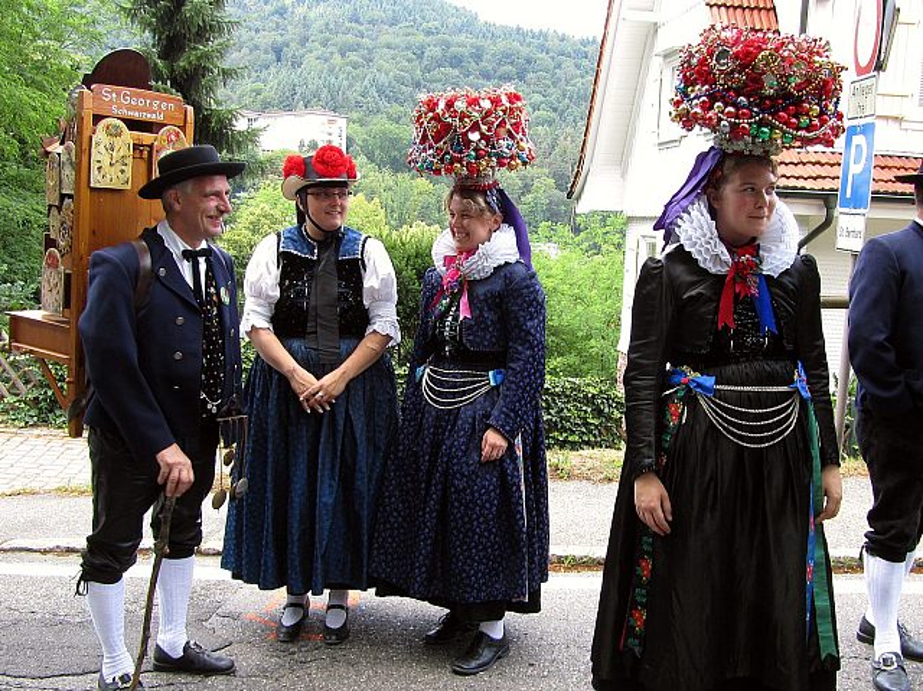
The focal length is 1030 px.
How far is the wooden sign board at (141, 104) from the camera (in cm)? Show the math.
Endpoints: (91, 97), (191, 110)
Physical size ~ 37.3 cm
Size in pixels = sqrt((191 - 91)**2 + (110 - 97)**2) = 101 px
Depth = focal length * physical size / size in pixels = 1030 * 37.3 / 101 = 380.4 cm
